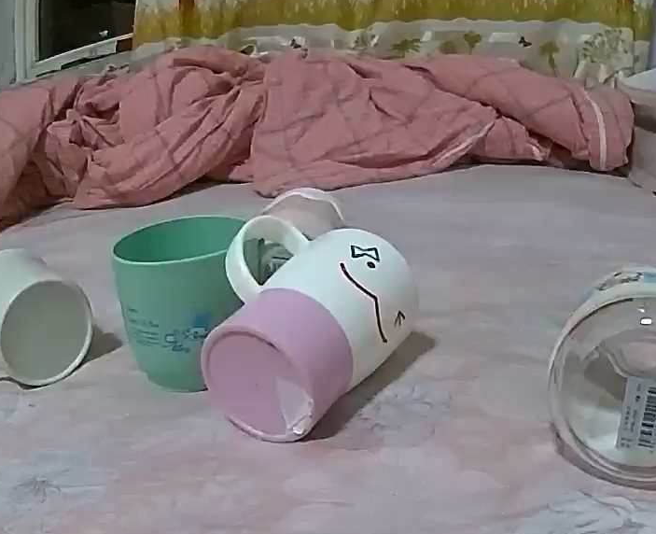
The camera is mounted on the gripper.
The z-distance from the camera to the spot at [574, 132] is 100.6 centimeters.
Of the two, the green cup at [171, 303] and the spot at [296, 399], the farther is the green cup at [171, 303].
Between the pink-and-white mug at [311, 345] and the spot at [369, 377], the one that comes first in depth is the pink-and-white mug at [311, 345].
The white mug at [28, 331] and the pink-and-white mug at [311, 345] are 21.7 centimeters apart.
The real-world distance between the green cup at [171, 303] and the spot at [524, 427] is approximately 19.8 centimeters.
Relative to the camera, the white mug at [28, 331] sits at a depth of 34.5 centimeters.
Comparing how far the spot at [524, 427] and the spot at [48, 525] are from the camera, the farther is the spot at [524, 427].
